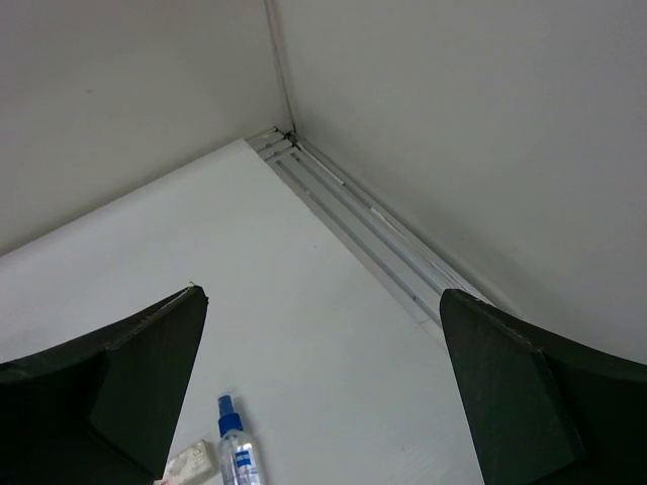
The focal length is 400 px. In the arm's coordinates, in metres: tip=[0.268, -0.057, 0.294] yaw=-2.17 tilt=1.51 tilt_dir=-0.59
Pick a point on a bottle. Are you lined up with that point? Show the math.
Bottle: at (237, 449)
Where the gripper would land if it went straight down: (355, 448)
Offset right in the image ≈ -0.111 m
Offset up in the image ≈ -0.003 m
Image right, in the arm's axes = (cos(yaw), sin(yaw)) = (cos(-2.17), sin(-2.17)) = (-0.564, -0.826)
Image up, in the arm's axes = (-sin(yaw), cos(yaw)) = (0.826, -0.564)
Move = offset right × image right + offset up × image up = -0.111 × (-0.564, -0.826) + (-0.003) × (0.826, -0.564) = (0.060, 0.093) m
Goal = tip + move = (0.268, -0.057) + (0.060, 0.093) = (0.328, 0.036) m
Distance to move = √(0.060² + 0.093²) = 0.111 m
Lined up (within 0.02 m)? 0.111 ≥ 0.02, so no
